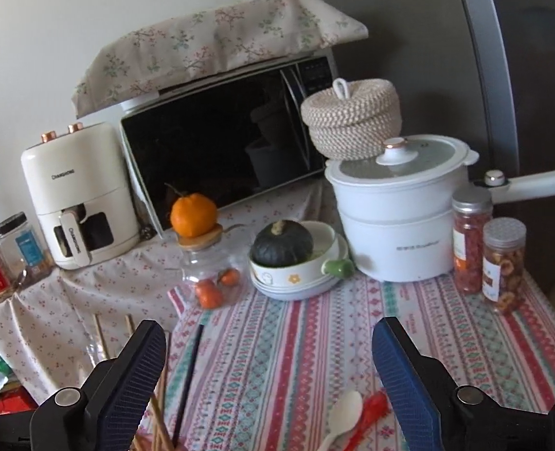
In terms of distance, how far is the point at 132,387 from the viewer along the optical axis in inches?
3.23

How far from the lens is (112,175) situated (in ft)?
2.391

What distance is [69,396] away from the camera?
6.8 centimetres

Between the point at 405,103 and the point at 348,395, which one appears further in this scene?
the point at 405,103

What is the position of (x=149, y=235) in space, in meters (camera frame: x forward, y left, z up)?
(0.799, 0.296, -0.023)

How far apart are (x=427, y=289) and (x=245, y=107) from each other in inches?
19.19

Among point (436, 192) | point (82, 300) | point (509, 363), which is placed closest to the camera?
point (509, 363)

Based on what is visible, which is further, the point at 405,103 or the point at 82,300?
the point at 405,103

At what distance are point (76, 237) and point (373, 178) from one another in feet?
1.868

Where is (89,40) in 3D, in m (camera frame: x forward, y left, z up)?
(0.806, 0.521, 0.516)

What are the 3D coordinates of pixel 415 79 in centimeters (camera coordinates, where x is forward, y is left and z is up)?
(74.9, -32.3, 34.0)

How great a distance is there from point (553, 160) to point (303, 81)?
0.598m

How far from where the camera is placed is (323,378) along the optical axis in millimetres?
429

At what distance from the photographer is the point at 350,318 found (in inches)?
20.43

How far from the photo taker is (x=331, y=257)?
1.870ft

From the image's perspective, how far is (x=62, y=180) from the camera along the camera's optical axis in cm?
65.6

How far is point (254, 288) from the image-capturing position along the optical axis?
66.4 centimetres

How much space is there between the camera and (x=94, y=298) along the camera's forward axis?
2.407ft

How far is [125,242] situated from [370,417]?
2.071ft

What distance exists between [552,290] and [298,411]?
2.683 feet

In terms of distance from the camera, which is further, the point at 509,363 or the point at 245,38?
the point at 245,38

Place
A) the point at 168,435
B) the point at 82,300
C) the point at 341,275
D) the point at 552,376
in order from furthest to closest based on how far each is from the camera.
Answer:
the point at 82,300
the point at 341,275
the point at 552,376
the point at 168,435

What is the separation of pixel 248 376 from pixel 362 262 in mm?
258
